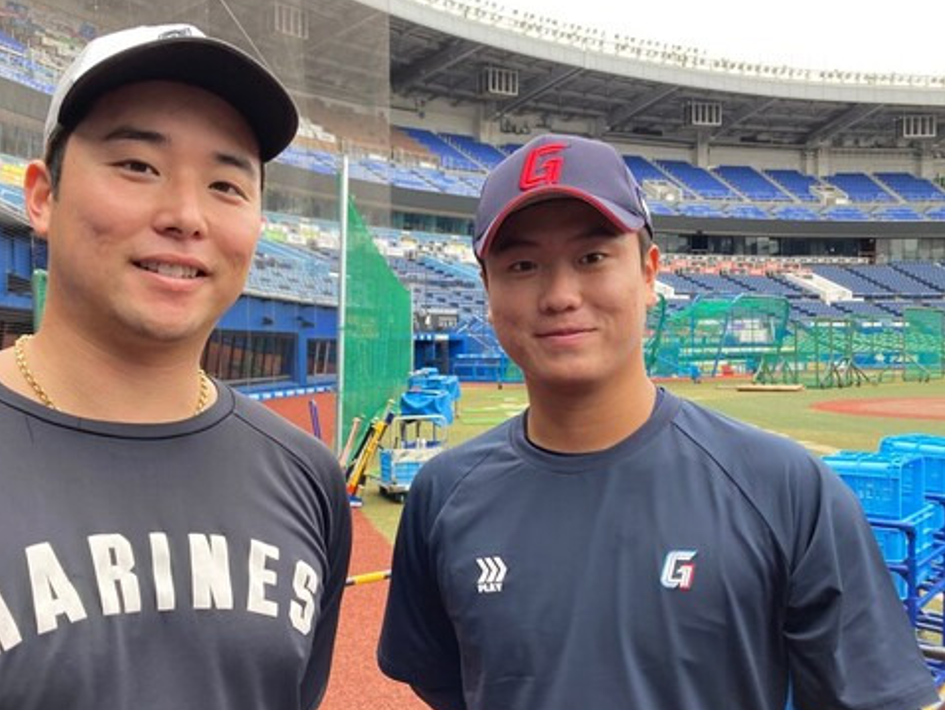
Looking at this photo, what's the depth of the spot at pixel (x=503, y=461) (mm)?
Roughly 1113 millimeters.
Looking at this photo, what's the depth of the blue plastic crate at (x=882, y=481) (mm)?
Roughly 2442 millimeters.
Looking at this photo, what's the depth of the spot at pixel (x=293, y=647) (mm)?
Roughly 914 millimeters.
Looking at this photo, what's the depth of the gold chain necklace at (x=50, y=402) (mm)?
Roughly 918 millimeters.
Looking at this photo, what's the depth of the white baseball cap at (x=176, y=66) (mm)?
Roughly 900 millimeters.
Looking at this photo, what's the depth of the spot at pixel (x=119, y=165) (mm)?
Roughly 903 millimeters.
